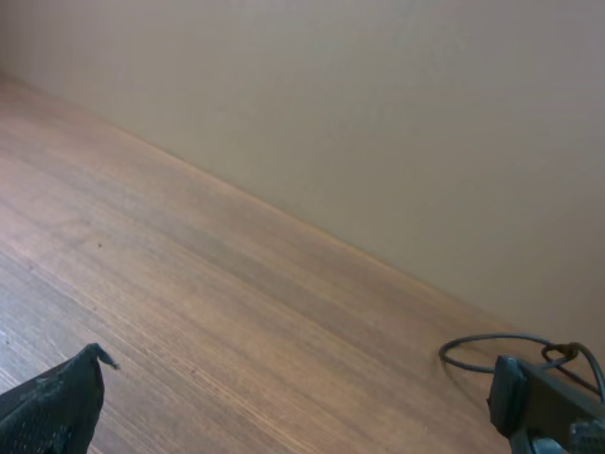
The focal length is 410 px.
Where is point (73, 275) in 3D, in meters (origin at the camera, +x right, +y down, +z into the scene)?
(-0.215, 0.046, 0.382)

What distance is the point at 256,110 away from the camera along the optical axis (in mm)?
666

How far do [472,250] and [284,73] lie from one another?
0.388 m

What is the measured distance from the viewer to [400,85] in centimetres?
57.1

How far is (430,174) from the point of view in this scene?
58.6 centimetres

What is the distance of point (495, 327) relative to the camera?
57.0 centimetres

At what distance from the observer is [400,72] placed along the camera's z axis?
56.7 cm

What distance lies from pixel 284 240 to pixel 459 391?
0.976 ft

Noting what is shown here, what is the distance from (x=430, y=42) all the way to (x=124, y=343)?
51.1 centimetres

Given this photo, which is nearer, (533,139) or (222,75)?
(533,139)

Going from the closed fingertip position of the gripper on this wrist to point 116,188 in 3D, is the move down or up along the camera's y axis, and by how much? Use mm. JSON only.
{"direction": "up", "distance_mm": 88}

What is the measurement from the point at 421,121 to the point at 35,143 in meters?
0.569

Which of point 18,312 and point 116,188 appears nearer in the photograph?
point 18,312

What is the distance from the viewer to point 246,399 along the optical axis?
32.4 cm

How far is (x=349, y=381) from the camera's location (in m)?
0.379

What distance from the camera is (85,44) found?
2.517 ft

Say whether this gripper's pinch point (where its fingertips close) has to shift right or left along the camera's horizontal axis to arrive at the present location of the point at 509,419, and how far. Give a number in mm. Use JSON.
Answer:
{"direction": "right", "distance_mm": 46}

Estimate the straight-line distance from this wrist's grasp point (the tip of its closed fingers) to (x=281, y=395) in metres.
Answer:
0.267

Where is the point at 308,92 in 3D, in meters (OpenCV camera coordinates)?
(0.009, -0.205, 0.625)

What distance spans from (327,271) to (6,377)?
1.196ft

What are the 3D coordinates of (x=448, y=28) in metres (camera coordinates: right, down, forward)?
(0.191, -0.260, 0.530)

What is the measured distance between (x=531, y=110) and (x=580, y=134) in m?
0.065

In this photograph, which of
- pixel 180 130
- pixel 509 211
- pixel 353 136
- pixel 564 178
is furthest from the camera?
pixel 180 130

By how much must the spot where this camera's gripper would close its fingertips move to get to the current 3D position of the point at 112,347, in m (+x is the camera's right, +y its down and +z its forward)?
(-0.151, 0.061, 0.230)

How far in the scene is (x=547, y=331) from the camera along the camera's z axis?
1.893 feet

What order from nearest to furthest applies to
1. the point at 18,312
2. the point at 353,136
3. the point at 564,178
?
the point at 18,312 → the point at 564,178 → the point at 353,136

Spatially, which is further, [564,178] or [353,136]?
[353,136]
